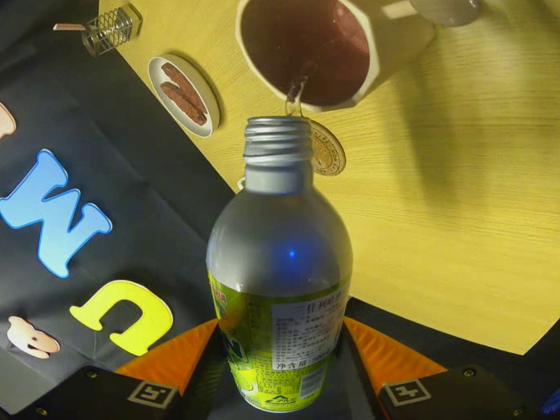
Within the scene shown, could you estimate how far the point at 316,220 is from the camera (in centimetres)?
9.5

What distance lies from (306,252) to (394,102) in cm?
19.0

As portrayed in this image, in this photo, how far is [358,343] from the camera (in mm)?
108

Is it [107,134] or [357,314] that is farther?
[357,314]

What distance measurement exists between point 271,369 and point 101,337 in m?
0.891

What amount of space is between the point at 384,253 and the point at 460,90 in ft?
1.066

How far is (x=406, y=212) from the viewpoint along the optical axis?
0.304 m

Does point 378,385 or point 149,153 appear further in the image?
point 149,153

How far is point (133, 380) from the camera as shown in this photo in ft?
0.214

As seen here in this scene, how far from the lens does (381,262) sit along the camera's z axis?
1.450 ft

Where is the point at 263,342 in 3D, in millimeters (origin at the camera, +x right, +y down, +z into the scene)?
(-7, 61, 97)

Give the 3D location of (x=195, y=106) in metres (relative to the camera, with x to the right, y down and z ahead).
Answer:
(-0.155, -0.220, 0.445)

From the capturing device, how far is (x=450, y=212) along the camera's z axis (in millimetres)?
250

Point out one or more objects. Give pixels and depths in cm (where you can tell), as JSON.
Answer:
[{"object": "little wire basket", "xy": [109, 31]}, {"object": "white cup", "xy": [322, 43]}, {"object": "silver bottle", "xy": [279, 263], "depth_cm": 8.7}, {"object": "round gold disc", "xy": [327, 149]}, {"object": "wooden table", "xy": [487, 183], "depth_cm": 19.1}]

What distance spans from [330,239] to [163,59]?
442 millimetres

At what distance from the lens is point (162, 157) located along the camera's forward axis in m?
0.698

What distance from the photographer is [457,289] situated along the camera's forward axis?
344mm

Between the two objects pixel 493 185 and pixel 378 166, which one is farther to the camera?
pixel 378 166
